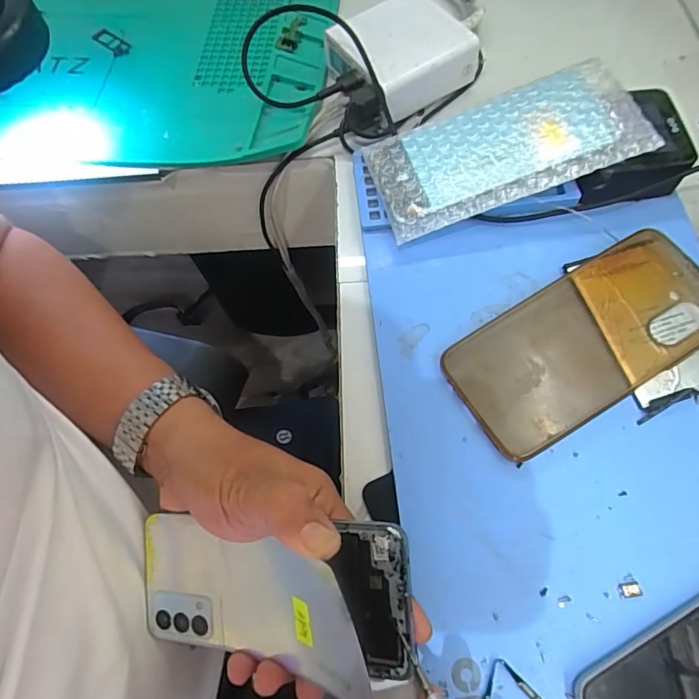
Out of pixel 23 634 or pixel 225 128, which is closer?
pixel 23 634

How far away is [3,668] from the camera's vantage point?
20.3cm

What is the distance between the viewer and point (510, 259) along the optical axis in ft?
1.064

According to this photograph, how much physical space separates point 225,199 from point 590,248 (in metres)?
0.290

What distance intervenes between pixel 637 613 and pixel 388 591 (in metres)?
0.128

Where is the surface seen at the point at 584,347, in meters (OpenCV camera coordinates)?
(0.144, -0.001, 0.295)

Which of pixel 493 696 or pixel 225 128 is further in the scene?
pixel 225 128

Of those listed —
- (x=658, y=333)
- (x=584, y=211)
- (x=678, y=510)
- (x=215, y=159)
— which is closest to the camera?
(x=678, y=510)

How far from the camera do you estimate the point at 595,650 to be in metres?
0.238

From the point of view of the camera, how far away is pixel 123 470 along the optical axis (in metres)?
0.304

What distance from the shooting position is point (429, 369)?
29.7 centimetres

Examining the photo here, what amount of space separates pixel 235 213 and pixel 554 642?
38.9 cm

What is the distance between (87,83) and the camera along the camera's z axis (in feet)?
1.414

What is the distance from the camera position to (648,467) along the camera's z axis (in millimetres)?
271

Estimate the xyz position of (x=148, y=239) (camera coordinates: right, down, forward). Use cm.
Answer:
(-19.3, -10.5, 46.1)

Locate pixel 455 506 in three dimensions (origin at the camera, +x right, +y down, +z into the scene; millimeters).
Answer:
(59, 87, 266)

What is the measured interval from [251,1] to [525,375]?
1.413 ft

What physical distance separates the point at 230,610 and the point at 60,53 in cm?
49.4

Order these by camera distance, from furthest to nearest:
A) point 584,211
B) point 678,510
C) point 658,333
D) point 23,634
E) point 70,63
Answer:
point 70,63 → point 584,211 → point 658,333 → point 678,510 → point 23,634

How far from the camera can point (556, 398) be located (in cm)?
28.4

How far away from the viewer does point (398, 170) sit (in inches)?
13.02

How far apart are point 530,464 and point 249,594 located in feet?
0.554

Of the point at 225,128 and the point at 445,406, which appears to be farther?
the point at 225,128
